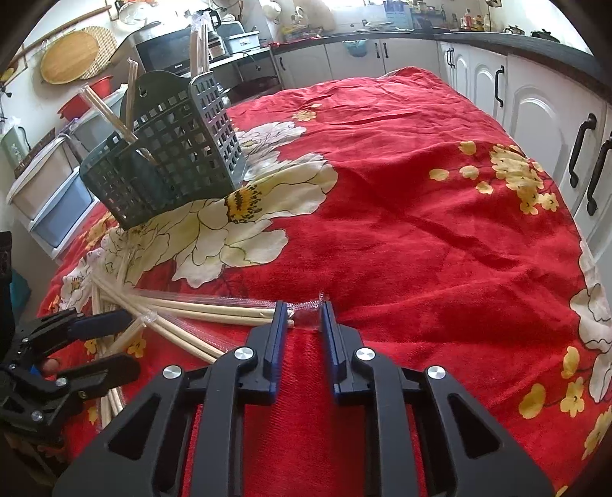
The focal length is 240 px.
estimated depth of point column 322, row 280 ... 133 mm.
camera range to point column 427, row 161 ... 164 mm.
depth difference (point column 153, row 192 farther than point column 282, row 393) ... 107 mm.
